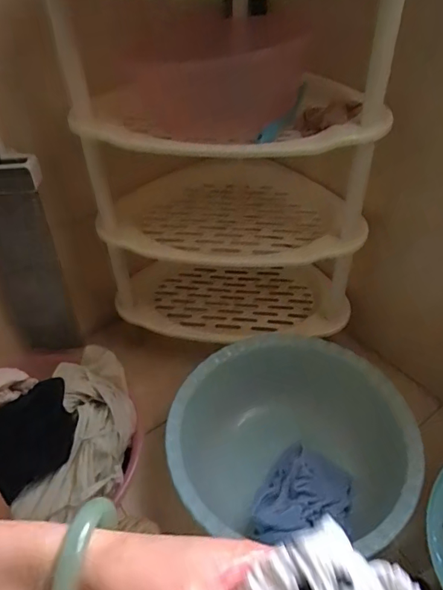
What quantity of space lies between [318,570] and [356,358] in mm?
645

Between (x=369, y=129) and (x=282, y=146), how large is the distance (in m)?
0.121

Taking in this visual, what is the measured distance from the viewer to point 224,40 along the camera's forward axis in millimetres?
859

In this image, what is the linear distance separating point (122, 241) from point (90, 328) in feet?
1.173

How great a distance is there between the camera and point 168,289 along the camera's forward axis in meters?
1.018

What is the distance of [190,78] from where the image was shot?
0.636m

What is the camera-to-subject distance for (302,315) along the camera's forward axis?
3.158 ft

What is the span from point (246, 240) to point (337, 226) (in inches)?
6.20

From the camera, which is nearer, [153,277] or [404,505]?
[404,505]

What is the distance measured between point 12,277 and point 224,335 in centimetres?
41.2

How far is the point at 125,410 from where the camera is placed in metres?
0.698

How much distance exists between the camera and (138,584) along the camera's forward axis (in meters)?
0.216

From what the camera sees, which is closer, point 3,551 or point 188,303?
point 3,551

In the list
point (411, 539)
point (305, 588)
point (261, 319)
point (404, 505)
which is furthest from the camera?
point (261, 319)

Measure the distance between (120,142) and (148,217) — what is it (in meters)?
0.244

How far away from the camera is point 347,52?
67.0 centimetres

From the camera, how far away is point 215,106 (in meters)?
0.701

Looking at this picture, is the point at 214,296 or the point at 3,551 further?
the point at 214,296

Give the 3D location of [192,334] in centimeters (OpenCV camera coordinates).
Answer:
(-5.6, 7.6, 91.7)

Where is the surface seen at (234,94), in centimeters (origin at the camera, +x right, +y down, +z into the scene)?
(1.9, -29.3, 68.1)

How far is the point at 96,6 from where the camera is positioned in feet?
2.091

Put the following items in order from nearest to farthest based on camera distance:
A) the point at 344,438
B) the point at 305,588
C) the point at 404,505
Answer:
1. the point at 305,588
2. the point at 404,505
3. the point at 344,438

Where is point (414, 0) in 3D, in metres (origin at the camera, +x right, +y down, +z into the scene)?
(0.226, -0.344, 0.542)
